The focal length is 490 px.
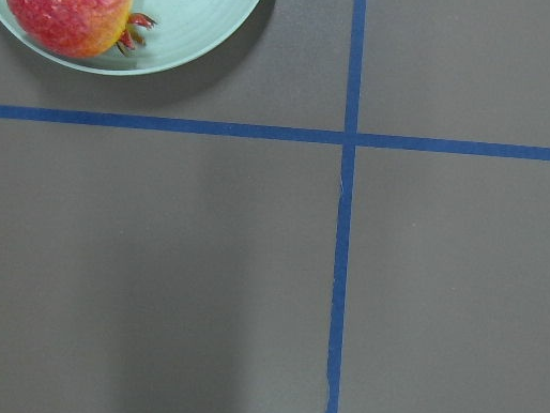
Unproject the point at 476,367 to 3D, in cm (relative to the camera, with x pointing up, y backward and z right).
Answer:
(-12.4, -37.0, 15.5)

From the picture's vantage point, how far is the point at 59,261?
0.38 meters

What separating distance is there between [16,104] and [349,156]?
261 mm

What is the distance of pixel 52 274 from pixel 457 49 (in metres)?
0.36

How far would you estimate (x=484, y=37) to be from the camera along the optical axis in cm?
38.6

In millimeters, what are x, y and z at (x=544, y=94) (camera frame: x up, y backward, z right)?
(89, -382, 214)

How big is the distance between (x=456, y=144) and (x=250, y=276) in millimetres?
190

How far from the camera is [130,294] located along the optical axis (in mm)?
380

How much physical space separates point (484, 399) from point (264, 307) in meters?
0.18

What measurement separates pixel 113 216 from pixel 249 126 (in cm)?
12.5

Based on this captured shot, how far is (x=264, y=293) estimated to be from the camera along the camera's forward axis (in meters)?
0.38

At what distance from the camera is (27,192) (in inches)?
15.24

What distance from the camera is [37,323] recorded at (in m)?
0.38

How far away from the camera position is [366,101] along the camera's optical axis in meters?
0.39

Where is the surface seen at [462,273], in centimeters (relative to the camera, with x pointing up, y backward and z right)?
(-5.2, -37.5, 14.5)

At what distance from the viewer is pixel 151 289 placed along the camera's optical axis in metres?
0.38

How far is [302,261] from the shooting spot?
37.9 cm

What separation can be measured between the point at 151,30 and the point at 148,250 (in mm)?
169
